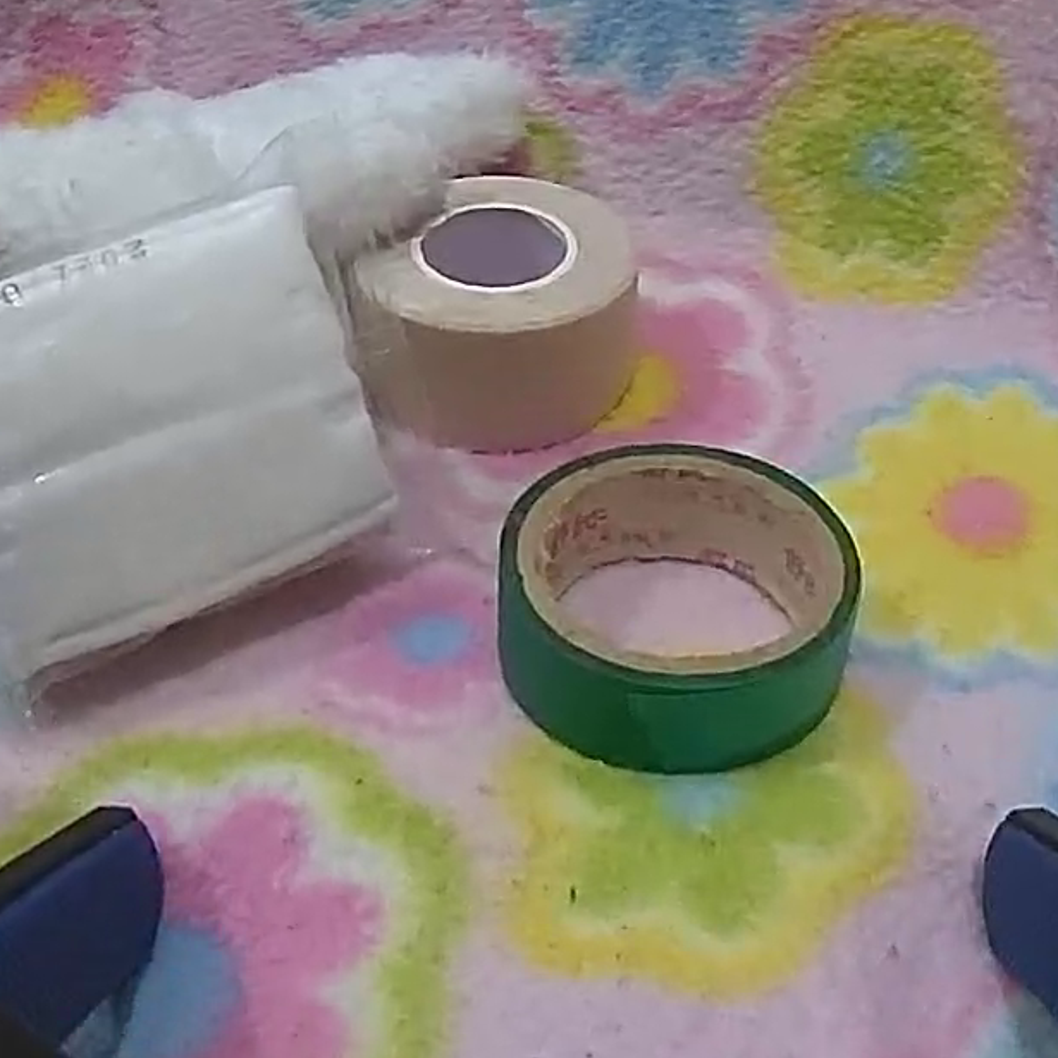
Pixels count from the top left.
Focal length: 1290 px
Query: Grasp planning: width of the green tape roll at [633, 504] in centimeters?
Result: 4.5
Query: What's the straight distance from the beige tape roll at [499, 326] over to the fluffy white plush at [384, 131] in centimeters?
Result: 4.2
